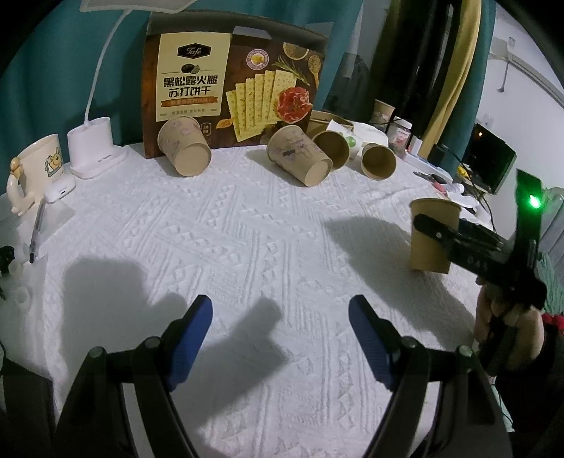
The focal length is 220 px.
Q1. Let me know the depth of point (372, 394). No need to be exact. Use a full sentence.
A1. Looking through the camera, point (372, 394) is about 5 inches away.

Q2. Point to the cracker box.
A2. (232, 84)

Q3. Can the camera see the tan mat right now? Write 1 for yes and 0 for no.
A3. 0

